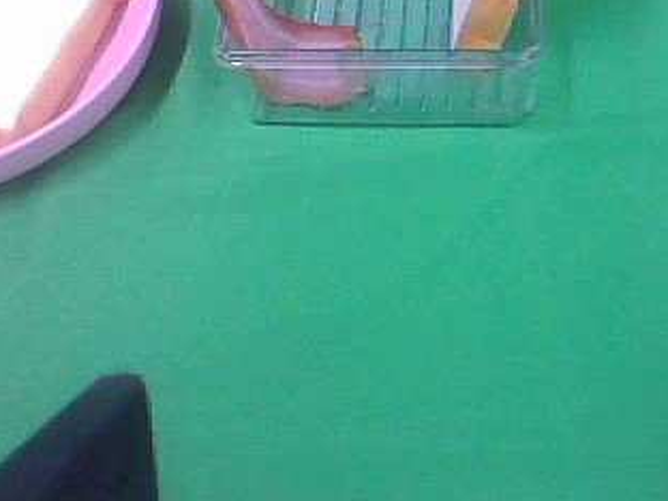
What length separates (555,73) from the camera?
0.465m

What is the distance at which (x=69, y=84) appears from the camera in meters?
0.479

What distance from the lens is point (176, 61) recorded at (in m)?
0.494

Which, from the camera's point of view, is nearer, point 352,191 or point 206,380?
point 206,380

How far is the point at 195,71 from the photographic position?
489 millimetres

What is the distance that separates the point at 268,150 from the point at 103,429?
358 mm

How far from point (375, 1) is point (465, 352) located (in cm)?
19.4

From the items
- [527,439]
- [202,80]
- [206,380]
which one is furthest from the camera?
[202,80]

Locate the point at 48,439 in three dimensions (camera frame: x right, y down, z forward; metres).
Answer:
(-0.026, 0.017, 0.103)

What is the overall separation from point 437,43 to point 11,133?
18.9 centimetres

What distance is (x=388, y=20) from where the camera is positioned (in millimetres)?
495

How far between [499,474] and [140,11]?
0.874 feet

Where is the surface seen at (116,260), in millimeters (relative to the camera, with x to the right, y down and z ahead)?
(-86, 3, 434)

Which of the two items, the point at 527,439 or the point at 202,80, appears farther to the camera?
the point at 202,80

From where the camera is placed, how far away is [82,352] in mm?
412

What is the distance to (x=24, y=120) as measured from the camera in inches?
18.02

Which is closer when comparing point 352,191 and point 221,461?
point 221,461

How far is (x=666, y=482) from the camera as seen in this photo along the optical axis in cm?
35.6

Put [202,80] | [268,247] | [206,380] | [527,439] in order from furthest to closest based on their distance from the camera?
[202,80] > [268,247] > [206,380] > [527,439]

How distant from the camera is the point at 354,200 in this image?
43.7cm

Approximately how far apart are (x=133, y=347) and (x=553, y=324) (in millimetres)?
156

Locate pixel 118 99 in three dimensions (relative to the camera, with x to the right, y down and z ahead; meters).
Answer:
(-0.093, -0.066, 0.467)

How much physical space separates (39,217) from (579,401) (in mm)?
230
